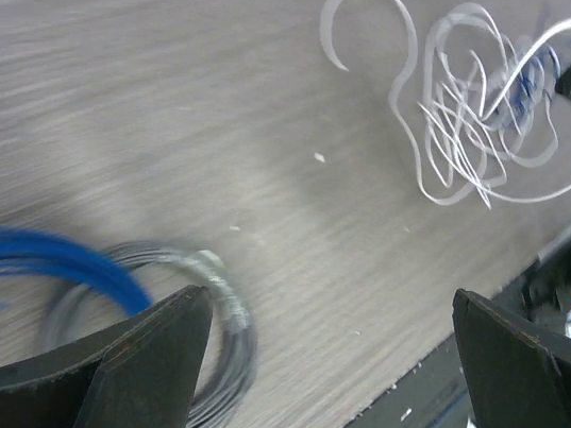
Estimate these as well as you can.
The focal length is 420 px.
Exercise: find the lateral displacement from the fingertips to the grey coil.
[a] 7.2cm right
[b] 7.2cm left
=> b
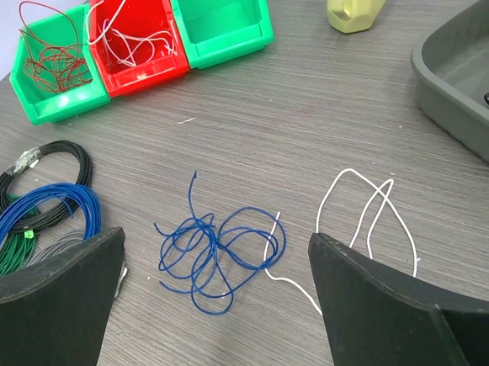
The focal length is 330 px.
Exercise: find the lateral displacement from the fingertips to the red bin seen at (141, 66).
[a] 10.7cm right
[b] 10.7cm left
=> b
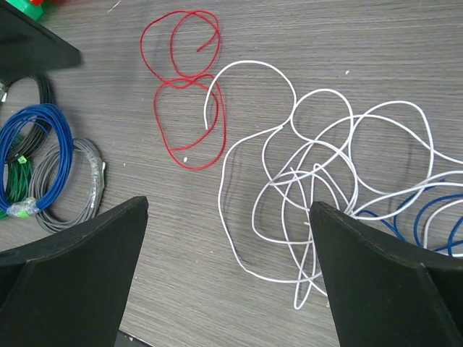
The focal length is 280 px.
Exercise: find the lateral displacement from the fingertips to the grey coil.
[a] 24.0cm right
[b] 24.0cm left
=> b
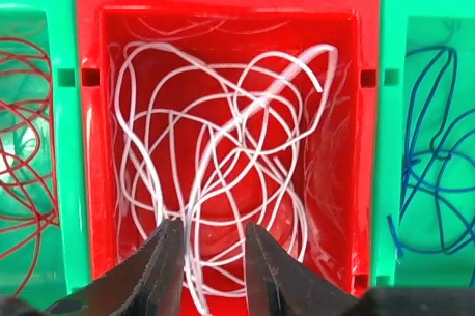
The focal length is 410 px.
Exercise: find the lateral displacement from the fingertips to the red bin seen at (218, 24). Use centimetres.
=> 0.2cm right.
